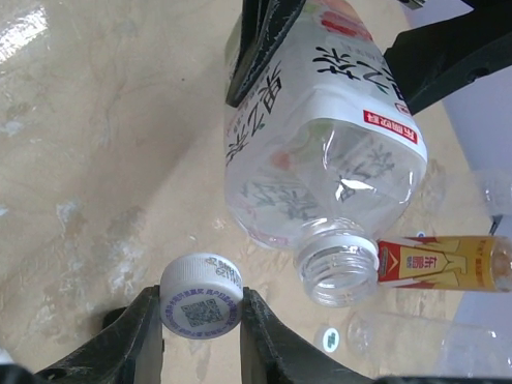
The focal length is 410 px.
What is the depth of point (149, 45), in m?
0.349
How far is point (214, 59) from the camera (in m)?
0.388
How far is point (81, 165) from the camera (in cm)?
31.7
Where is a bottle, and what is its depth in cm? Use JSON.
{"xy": [327, 155], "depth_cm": 15.5}
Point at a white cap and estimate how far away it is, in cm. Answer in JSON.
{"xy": [201, 284], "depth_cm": 13.2}
